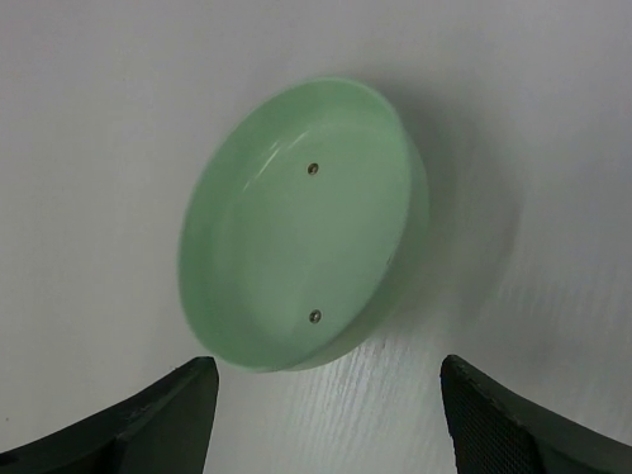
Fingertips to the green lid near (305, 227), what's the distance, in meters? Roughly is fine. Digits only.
0.08

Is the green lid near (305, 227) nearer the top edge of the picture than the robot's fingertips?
yes

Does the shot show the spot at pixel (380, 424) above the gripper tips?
no

